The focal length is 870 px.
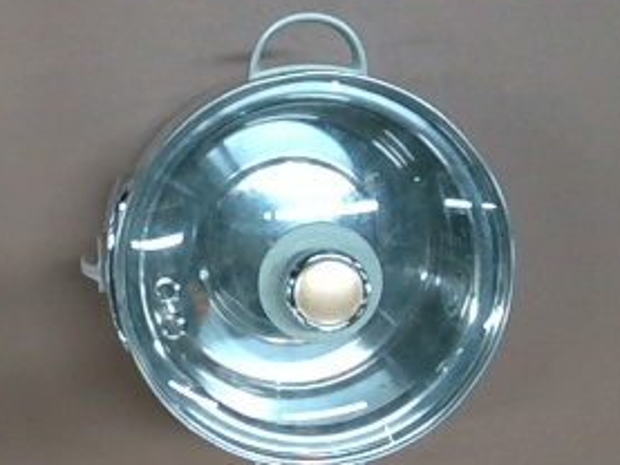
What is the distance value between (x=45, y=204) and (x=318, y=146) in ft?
0.671

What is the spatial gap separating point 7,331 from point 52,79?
19.2cm

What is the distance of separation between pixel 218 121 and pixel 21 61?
189mm

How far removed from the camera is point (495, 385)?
69.0cm

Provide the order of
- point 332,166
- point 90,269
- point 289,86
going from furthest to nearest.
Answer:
point 332,166, point 90,269, point 289,86

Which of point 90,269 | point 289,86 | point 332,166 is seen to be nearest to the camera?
point 289,86

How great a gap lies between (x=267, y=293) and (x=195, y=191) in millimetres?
115

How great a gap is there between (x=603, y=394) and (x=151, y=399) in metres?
0.349

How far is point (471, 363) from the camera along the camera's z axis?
55.1cm

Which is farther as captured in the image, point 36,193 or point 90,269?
point 36,193

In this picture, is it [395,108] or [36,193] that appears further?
[36,193]

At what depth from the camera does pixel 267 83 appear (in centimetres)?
51.1

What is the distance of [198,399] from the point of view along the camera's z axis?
1.751ft

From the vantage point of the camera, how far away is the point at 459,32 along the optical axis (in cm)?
65.3

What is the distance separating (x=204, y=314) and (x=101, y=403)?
0.137m

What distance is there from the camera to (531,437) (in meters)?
0.699

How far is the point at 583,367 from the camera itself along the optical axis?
698 mm

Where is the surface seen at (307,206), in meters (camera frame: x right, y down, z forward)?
(-0.003, -0.018, 0.616)

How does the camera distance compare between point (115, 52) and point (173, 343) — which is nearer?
point (173, 343)

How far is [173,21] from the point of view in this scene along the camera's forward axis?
62.0 centimetres

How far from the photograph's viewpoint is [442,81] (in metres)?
0.655

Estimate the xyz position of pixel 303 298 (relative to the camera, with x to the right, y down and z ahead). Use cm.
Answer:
(-0.5, 3.6, 47.5)

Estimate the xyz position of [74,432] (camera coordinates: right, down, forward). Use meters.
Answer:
(-0.180, 0.153, 0.645)
